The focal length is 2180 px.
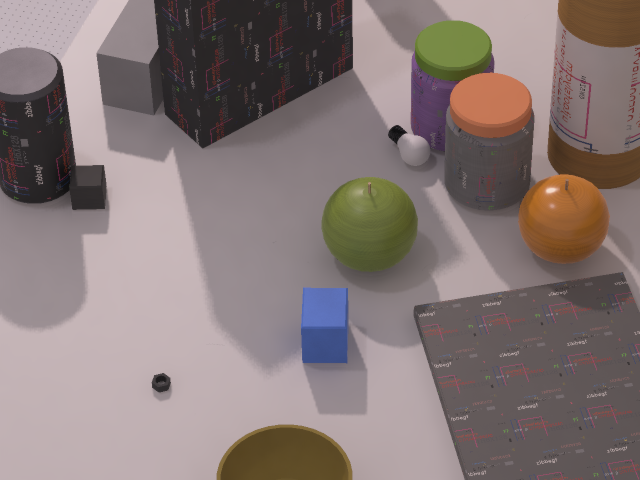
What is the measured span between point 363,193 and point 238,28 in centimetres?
19.1

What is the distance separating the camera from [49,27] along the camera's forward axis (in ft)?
10.78

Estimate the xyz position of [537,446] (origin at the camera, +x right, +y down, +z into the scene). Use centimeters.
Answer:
(16.1, 15.3, 161.4)

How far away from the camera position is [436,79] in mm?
1800

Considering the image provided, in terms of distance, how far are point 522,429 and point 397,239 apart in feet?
0.63

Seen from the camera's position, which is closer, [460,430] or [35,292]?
[460,430]

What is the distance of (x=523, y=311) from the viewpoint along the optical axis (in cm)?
170.9

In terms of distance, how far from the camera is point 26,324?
5.664ft

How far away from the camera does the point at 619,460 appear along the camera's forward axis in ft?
5.26

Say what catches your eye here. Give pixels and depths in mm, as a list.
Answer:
- bulb (410, 146): 1827 mm
- block (324, 325): 1662 mm

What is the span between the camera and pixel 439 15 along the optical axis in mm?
1982

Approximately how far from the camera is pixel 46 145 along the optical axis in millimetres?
1775

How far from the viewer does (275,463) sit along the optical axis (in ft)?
5.28

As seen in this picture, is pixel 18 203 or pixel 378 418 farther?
pixel 18 203

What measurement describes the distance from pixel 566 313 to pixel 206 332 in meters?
0.28

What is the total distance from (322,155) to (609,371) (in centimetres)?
33.9

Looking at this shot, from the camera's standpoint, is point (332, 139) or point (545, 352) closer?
point (545, 352)

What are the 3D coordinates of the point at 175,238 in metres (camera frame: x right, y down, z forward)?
(-0.119, -0.001, 1.790)
